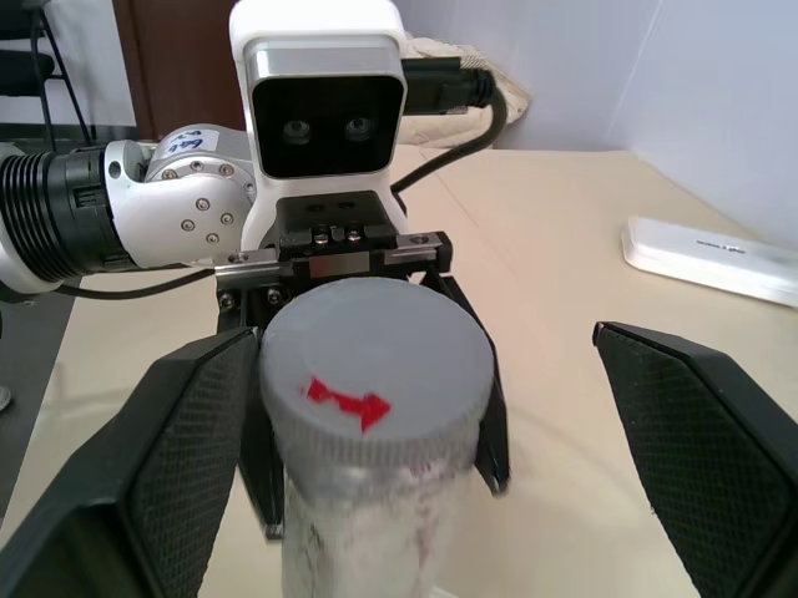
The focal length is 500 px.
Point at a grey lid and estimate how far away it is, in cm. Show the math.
Location: (378, 366)
Opposite edges: (261, 371), (493, 371)
Apparent span = 493 − 261 = 232 px
Actual span ≈ 4.7 cm
Distance from the camera = focal length × actual span / apparent span = 500 × 4.7 / 232 = 10.1 cm
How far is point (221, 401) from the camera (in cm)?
8.0
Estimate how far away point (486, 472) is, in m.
0.125
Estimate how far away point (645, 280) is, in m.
0.532
